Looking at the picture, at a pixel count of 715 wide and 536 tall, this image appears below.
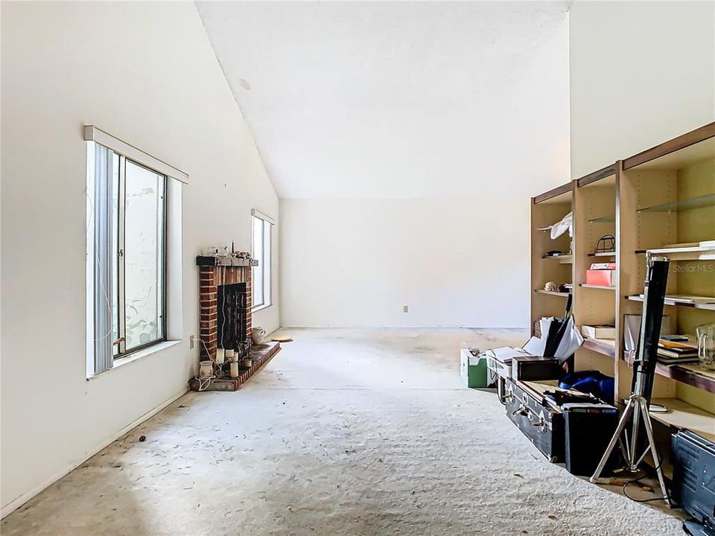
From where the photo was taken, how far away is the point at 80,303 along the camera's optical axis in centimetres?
250

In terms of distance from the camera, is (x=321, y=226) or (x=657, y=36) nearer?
(x=657, y=36)

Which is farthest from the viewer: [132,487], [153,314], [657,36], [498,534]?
[153,314]

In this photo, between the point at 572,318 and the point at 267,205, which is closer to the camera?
the point at 572,318

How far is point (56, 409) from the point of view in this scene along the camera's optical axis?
7.55ft

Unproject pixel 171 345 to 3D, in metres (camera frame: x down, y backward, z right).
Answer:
(0.66, -3.66, -1.58)

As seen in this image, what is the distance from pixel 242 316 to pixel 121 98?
111 inches

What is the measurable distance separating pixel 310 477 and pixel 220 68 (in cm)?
440

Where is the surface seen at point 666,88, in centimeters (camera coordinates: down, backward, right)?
(-114, -271, 195)

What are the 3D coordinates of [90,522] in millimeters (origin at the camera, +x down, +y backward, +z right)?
(1133, -1906, -1186)

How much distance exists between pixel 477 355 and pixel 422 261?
3914 mm

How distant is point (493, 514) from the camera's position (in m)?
1.97

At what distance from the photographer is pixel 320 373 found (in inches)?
180

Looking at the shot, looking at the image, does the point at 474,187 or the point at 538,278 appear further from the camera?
the point at 474,187

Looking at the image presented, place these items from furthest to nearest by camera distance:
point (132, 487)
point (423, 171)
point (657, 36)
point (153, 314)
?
point (423, 171), point (153, 314), point (657, 36), point (132, 487)

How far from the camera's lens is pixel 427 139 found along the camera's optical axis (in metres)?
6.23

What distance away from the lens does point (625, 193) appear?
2.66m

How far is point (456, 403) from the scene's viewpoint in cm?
357

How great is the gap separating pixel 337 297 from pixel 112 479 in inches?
229

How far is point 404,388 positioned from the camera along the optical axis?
3.99m

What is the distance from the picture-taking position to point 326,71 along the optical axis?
498 centimetres

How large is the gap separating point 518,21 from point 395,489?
4372 mm

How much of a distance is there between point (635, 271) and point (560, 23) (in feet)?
9.70
